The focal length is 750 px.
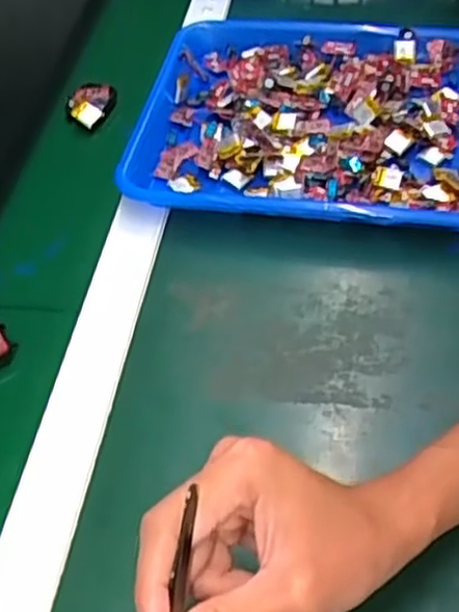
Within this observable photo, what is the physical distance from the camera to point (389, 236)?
56.3 cm

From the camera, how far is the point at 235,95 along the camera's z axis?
2.097 ft

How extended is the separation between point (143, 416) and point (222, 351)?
0.221ft

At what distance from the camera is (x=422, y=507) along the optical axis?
0.344 metres

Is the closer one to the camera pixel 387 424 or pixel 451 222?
pixel 387 424

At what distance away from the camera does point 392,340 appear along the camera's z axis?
0.493 meters

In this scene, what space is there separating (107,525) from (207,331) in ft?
0.469

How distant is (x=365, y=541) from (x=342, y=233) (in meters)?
0.304

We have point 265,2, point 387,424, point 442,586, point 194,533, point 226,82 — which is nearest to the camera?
point 194,533

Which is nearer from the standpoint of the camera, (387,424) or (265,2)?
(387,424)

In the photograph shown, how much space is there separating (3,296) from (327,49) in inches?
14.36

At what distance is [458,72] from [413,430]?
36.3cm

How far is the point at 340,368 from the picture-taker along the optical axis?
482mm

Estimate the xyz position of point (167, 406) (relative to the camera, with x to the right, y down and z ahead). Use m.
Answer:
(-0.038, 0.063, 0.468)

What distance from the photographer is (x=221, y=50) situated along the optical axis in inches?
27.82

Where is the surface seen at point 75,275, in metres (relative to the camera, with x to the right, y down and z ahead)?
(-0.118, -0.023, 0.590)

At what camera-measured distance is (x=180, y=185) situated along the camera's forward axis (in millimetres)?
595

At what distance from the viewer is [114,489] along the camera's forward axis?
442 millimetres

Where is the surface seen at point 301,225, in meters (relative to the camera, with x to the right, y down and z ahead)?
(0.056, -0.061, 0.580)

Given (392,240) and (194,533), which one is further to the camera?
(392,240)

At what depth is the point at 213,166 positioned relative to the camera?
0.599 m

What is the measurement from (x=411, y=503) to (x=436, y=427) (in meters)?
0.116

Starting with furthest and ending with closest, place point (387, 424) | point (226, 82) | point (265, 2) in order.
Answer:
point (265, 2) > point (226, 82) > point (387, 424)
